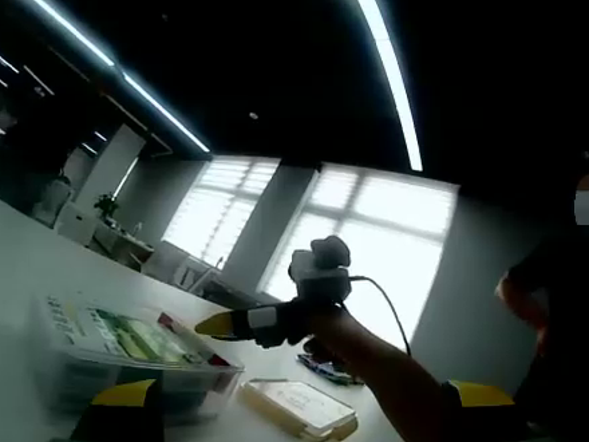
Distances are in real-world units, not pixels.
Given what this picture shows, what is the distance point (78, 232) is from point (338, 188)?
3.20 m

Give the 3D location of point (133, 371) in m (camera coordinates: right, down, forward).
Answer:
(-0.138, 0.120, 0.184)

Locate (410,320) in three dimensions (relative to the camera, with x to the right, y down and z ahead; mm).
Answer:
(989, 835, 2170)

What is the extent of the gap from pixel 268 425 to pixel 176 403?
0.482 feet

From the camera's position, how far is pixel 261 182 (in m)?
3.96

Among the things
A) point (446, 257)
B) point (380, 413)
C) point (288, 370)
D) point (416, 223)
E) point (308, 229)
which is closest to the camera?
point (380, 413)

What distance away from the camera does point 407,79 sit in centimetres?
171.9

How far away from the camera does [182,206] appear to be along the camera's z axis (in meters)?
4.60

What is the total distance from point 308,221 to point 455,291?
1764mm

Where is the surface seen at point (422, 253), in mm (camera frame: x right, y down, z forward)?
(1177, 283, 2418)

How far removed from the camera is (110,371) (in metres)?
0.17

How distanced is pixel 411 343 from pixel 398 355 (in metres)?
2.17

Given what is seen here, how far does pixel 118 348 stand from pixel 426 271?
2.52m

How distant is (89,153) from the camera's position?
4.61m

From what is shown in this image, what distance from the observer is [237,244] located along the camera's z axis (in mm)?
3566

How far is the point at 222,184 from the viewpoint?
4406 millimetres

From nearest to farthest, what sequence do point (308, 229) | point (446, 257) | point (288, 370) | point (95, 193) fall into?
point (288, 370), point (446, 257), point (308, 229), point (95, 193)

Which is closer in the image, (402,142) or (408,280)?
(408,280)

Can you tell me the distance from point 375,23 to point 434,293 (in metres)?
2.12

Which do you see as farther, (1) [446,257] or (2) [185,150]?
(2) [185,150]

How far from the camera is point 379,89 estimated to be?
236.3cm

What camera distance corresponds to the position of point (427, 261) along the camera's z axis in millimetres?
2351
